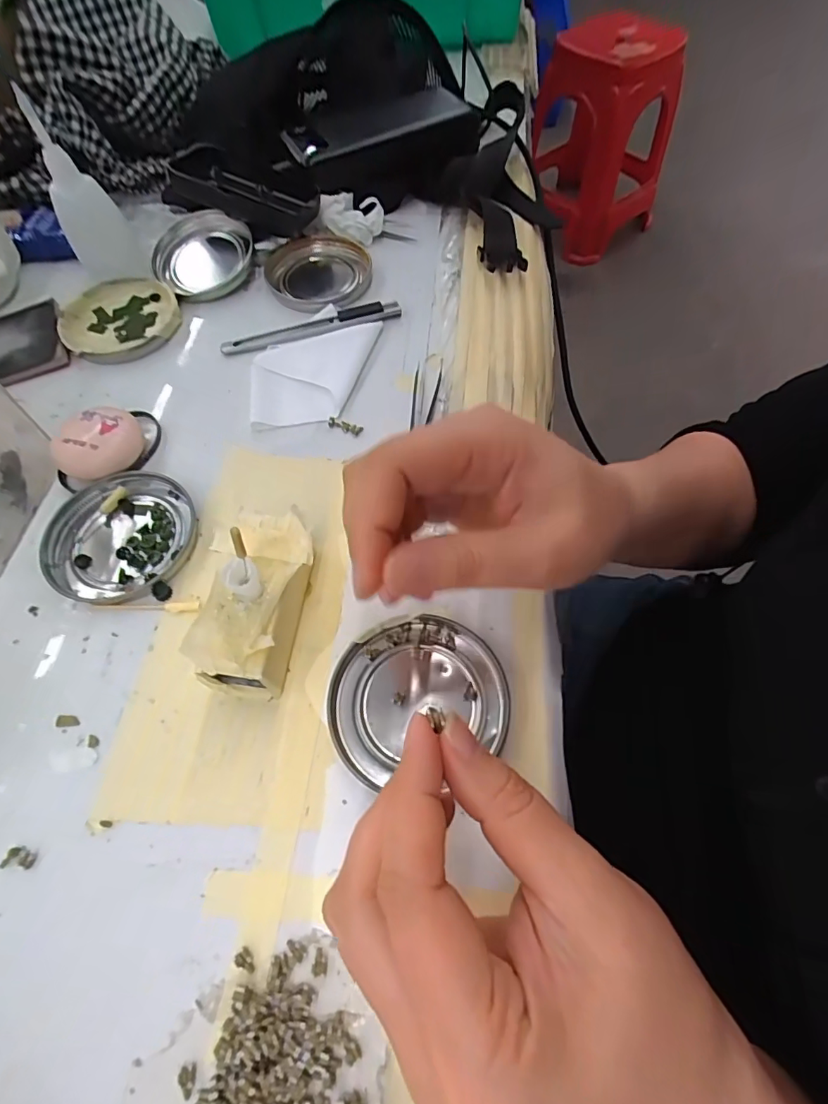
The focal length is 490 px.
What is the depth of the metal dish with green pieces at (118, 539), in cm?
26.9
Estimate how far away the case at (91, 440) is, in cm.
28.8
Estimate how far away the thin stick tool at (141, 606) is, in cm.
25.1
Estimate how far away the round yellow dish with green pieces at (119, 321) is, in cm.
35.2
